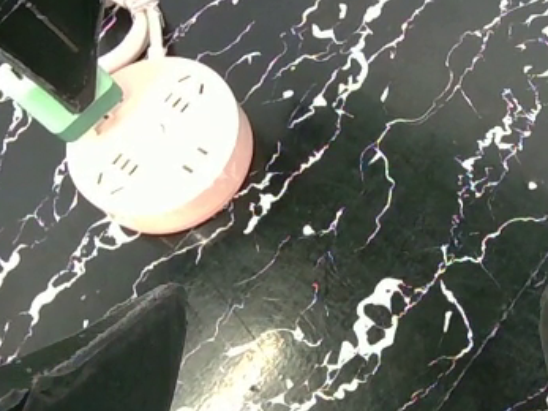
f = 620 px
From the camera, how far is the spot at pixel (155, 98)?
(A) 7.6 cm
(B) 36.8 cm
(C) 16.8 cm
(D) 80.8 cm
B
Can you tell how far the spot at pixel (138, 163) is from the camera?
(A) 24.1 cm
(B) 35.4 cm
B
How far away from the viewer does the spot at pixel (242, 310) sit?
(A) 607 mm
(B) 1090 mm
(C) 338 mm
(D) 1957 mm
C
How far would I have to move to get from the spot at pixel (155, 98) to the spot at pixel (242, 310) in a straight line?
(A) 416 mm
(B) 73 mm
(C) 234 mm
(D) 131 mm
D
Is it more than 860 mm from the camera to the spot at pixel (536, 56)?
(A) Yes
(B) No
B
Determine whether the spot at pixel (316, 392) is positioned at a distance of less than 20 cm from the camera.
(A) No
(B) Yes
A
